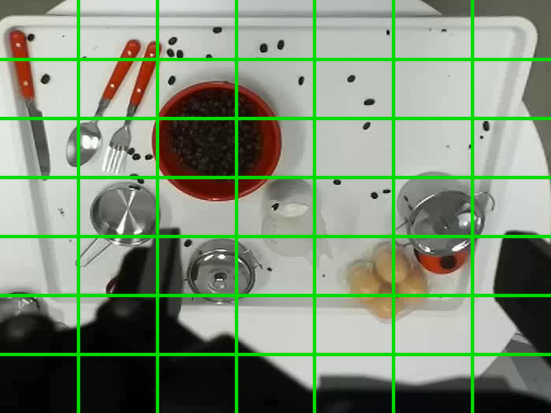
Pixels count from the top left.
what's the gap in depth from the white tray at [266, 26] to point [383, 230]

16.1 cm.

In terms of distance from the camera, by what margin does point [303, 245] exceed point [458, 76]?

11.5 cm.

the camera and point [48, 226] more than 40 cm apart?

Yes.

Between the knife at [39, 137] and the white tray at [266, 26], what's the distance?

34.5 cm.

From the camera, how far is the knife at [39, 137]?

77.3 cm.

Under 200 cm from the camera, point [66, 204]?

Yes.

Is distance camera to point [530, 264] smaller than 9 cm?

No.

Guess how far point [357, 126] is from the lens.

77.9 cm.

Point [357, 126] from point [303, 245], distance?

19.7 cm.

